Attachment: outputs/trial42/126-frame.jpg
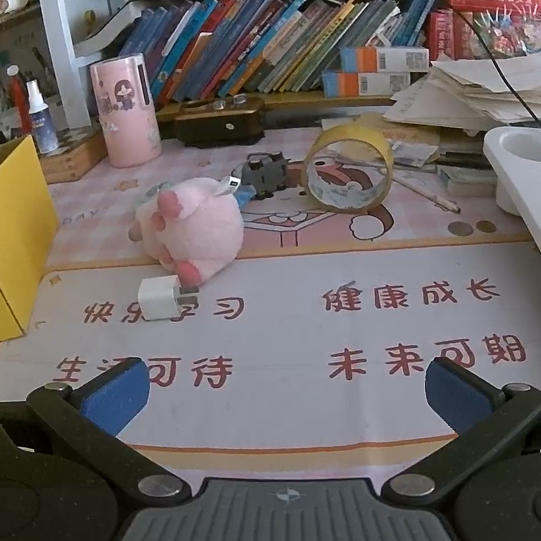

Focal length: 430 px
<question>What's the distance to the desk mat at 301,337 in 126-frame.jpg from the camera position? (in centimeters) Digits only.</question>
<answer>29.4</answer>
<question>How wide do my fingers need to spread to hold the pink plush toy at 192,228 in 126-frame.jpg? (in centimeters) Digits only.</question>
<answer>8.5</answer>
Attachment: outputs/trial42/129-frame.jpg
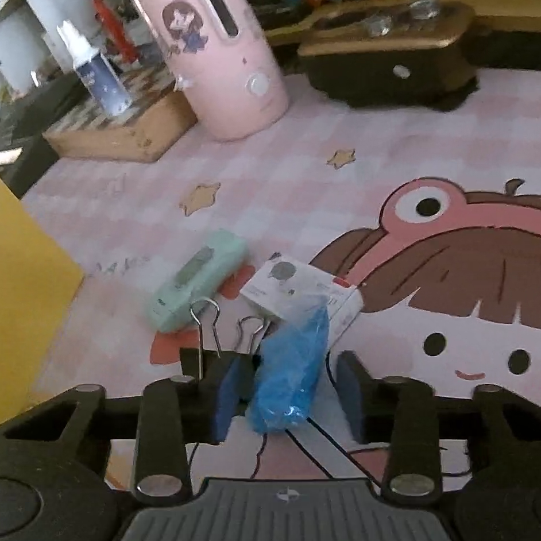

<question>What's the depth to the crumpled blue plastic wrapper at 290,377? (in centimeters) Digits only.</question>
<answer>16.0</answer>
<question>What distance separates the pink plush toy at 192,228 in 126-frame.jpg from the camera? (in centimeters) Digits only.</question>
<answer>32.9</answer>
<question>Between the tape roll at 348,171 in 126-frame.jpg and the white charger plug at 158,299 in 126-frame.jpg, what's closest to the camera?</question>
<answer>white charger plug</answer>
